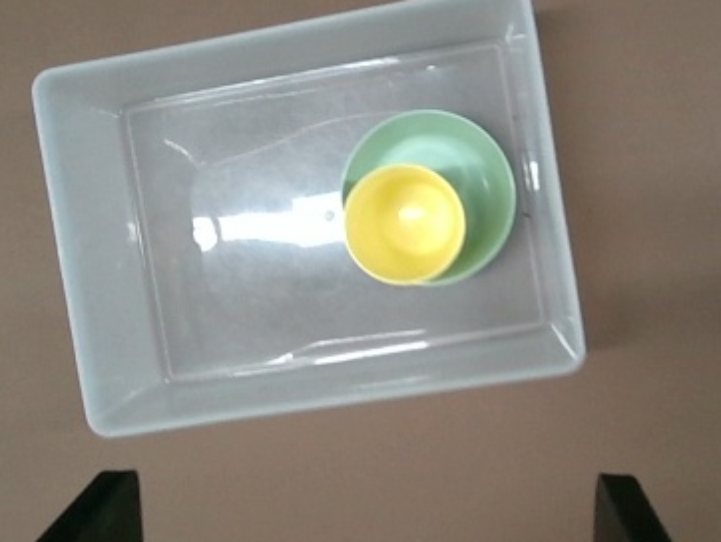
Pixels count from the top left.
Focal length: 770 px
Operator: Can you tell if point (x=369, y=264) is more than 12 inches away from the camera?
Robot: Yes.
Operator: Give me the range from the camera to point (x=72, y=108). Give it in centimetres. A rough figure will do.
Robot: 53 centimetres.
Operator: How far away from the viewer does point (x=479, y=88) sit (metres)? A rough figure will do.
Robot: 0.55 metres.
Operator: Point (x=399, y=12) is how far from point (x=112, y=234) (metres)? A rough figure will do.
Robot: 0.26 metres.
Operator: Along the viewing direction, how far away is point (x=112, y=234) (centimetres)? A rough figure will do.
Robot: 57 centimetres.
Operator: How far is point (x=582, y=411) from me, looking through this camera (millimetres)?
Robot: 559 millimetres.
